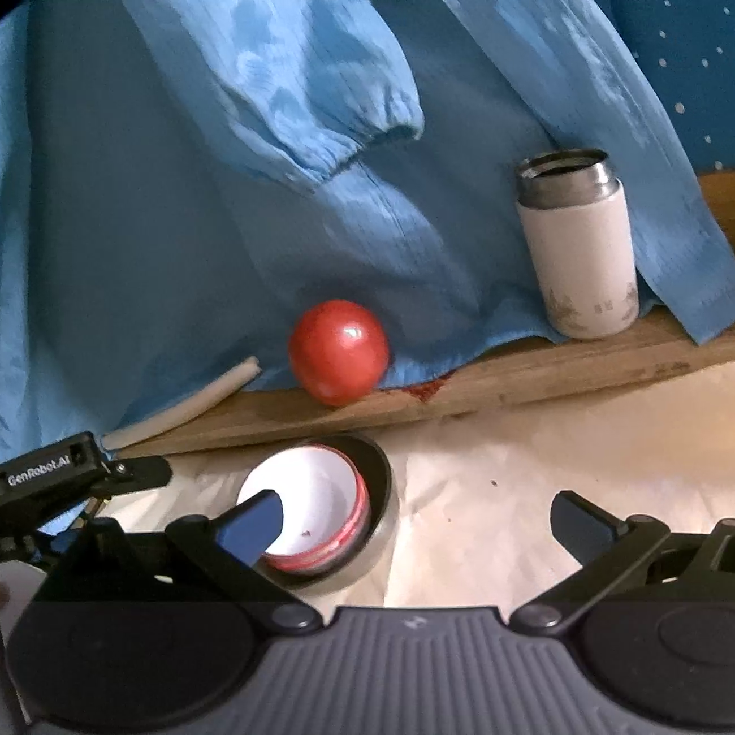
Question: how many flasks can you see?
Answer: There is one flask.

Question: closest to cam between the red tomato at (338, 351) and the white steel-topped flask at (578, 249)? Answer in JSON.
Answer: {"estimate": "white steel-topped flask"}

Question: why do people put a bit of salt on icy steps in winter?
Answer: Salt lowers the freezing point of water, so the ice melts and the steps are less slippery.

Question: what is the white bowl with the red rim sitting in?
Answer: The white bowl is sitting in a darker metal bowl.

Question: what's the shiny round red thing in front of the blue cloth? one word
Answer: Tomato

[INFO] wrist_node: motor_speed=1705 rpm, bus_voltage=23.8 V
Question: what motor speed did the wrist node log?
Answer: 1705 rpm

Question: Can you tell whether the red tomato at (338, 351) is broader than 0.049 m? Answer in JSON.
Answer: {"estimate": true}

